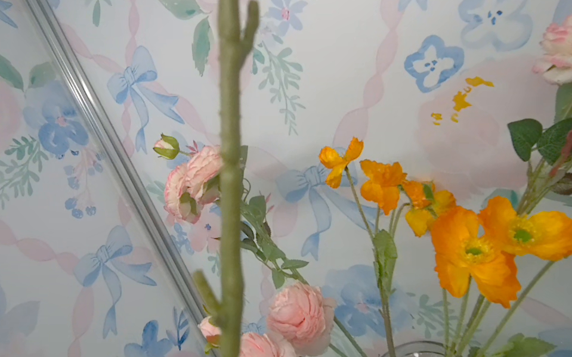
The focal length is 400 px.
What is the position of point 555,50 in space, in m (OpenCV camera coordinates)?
(0.202, -0.091, 0.340)

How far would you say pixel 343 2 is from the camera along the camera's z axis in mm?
534

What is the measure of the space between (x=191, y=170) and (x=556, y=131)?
0.352 m

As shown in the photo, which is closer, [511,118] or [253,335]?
[253,335]

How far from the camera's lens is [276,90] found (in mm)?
626

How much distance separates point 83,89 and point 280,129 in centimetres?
44.2

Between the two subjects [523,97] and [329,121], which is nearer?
[523,97]

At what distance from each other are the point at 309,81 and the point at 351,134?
95 mm

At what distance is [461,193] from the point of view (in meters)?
0.568

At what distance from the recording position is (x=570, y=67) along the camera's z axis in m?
0.332

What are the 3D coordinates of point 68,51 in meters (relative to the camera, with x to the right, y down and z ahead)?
(-0.450, -0.244, 0.779)

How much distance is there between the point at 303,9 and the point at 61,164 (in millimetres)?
530

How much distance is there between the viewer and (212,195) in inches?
19.87

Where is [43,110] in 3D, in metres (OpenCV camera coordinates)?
(-0.476, -0.124, 0.730)

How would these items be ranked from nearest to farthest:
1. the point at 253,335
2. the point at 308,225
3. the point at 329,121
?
the point at 253,335
the point at 329,121
the point at 308,225

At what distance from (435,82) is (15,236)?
27.16 inches

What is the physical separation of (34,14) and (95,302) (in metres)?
0.549

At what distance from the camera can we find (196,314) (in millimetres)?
905

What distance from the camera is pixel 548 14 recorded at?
1.491 ft

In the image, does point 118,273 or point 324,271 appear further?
point 118,273

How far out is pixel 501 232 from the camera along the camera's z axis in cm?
28.0

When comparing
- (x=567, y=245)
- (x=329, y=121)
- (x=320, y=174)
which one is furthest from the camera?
(x=320, y=174)

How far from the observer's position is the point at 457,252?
0.300 meters
